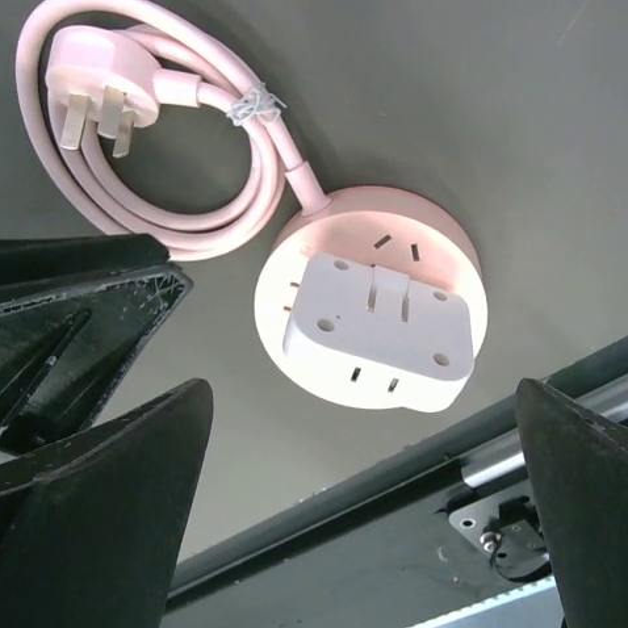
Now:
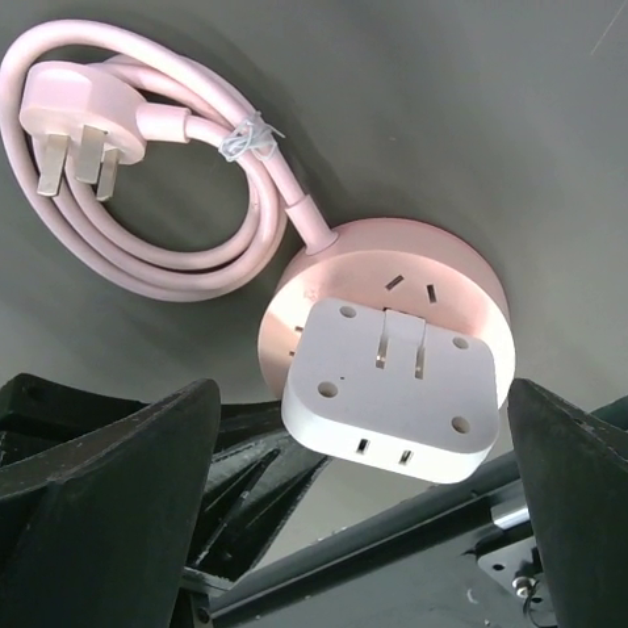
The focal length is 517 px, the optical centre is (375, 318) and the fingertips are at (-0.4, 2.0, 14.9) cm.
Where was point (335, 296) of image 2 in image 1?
[329, 252]
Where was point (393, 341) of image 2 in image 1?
[381, 291]
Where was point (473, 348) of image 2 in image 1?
[451, 301]
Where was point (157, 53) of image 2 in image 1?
[174, 23]
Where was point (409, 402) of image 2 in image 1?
[397, 339]
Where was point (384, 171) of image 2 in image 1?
[374, 143]
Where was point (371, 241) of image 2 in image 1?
[362, 204]
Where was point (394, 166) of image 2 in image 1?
[384, 138]
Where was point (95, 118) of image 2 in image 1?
[118, 80]
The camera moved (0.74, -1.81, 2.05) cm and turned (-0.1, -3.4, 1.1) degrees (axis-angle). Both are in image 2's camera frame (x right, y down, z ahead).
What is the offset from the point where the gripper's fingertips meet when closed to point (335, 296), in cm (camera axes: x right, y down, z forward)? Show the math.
In image 1: (329, 252)
Lens distortion: small
Without the rotation = (329, 252) rotated by (0.1, 3.4, -1.1) degrees = (359, 252)
Shift in y = 252 − 296 = -44 px
Pixels from centre = 252 − 318 = -66 px
Depth = (focal length × move down − pixels from centre × move ahead) ÷ shift = (517 × (-1.81) − (-66) × 2.05) ÷ (-44) = (-935.77 − (-135.3)) ÷ (-44) = -800.47 ÷ (-44) = 18.2 cm
Right of the camera = (x − centre x) × depth ÷ focal length = (335 − 375) × 18.2 ÷ 517 = -1.4 cm
Down from the camera = (y − centre y) × depth ÷ focal length = (296 − 318) × 18.2 ÷ 517 = -0.8 cm
From the fingertips = (right, down, depth) − fingertips = (-1.4, -0.8, 18.2) − (-0.4, 2.0, 14.9) = (-1.0, -2.8, 3.3) cm
Between the fingers? no
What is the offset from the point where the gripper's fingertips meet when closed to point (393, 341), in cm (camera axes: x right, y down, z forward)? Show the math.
In image 1: (381, 291)
Lens distortion: small
Without the rotation = (381, 291) rotated by (0.1, 3.4, -1.1) degrees = (411, 290)
Shift in y = 290 − 341 = -51 px
Pixels from centre = 290 − 318 = -28 px
Depth = (focal length × move down − pixels from centre × move ahead) ÷ shift = (517 × (-1.81) − (-28) × 2.05) ÷ (-51) = (-935.77 − (-57.4)) ÷ (-51) = -878.37 ÷ (-51) = 17.2 cm
Right of the camera = (x − centre x) × depth ÷ focal length = (393 − 375) × 17.2 ÷ 517 = 0.6 cm
Down from the camera = (y − centre y) × depth ÷ focal length = (341 − 318) × 17.2 ÷ 517 = 0.8 cm
From the fingertips = (right, down, depth) − fingertips = (0.6, 0.8, 17.2) − (-0.4, 2.0, 14.9) = (1.0, -1.2, 2.3) cm
Between the fingers? no
